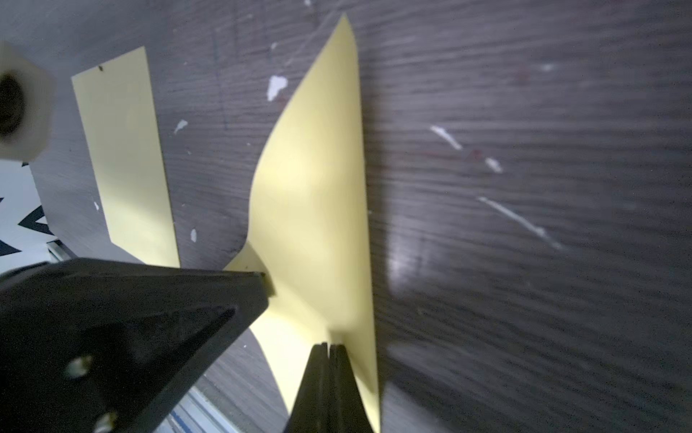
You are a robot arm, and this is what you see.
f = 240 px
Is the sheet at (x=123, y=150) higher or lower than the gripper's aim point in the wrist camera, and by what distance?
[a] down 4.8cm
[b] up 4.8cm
b
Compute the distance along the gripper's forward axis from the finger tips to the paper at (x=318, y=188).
1.8cm.
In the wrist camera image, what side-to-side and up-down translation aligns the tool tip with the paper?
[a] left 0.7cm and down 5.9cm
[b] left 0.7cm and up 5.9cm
b
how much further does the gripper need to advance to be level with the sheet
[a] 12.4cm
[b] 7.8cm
a
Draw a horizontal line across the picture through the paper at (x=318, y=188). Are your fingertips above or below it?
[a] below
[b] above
a
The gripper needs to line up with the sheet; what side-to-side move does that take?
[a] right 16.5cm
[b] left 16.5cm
b
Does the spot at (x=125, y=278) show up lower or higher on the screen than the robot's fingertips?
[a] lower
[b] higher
b
